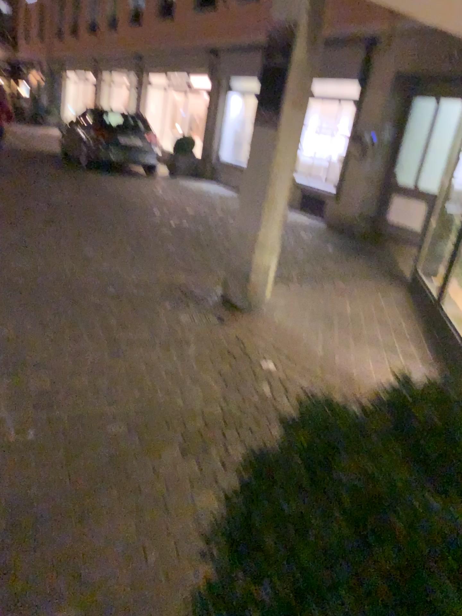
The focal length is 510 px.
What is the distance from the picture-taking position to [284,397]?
2.78 meters

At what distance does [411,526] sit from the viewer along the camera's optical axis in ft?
1.96

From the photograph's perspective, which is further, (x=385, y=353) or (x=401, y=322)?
(x=401, y=322)

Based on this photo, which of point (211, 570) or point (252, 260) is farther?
point (252, 260)

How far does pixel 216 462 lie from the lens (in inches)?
84.5

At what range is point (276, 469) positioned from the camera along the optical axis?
0.90 meters

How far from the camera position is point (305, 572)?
65cm

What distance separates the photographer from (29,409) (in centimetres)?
233

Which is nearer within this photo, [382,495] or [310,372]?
[382,495]

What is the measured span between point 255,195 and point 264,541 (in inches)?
126

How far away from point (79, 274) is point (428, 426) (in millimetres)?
3820

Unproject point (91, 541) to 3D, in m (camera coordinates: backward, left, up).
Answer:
(-1.66, 0.45, -0.78)

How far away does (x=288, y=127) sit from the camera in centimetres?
357

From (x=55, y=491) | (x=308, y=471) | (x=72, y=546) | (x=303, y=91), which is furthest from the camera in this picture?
(x=303, y=91)

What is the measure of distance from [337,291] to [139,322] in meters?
2.17

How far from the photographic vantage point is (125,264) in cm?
470

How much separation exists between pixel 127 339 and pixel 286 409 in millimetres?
1114

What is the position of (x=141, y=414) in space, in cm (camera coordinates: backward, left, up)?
(-241, 42, -53)

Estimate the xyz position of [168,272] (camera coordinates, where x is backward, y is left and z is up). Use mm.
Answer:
(-4664, 561, 267)

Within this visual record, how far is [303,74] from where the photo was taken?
3.48m

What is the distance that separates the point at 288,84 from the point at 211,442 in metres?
2.50

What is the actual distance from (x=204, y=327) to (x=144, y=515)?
72.1 inches

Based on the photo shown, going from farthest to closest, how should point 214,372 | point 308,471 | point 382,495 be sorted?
1. point 214,372
2. point 308,471
3. point 382,495
